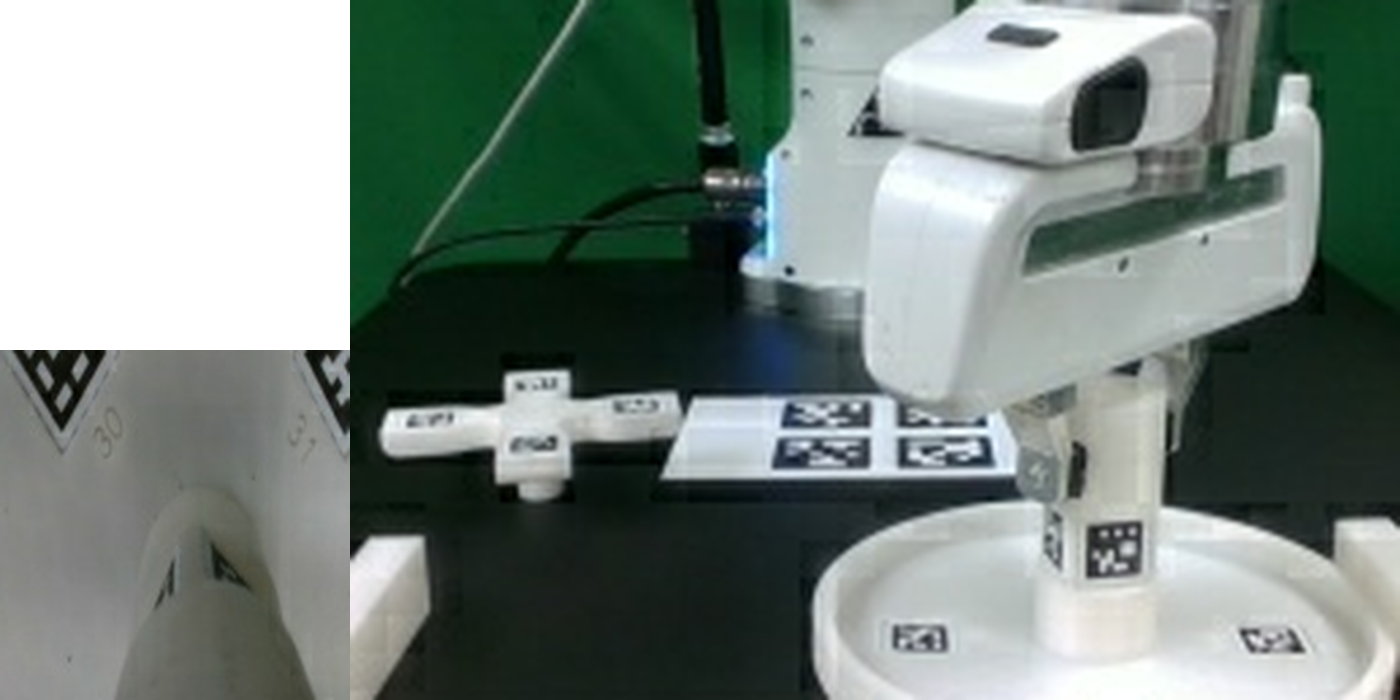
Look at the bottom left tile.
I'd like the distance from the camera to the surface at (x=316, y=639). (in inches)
5.6 inches
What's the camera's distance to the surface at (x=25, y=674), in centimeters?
14.7 centimeters
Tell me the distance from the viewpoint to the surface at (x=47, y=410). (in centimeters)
13.6 centimeters
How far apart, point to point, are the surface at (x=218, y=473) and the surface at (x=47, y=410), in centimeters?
5.5 centimeters
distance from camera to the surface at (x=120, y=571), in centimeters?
14.2 centimeters
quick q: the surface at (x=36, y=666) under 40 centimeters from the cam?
yep
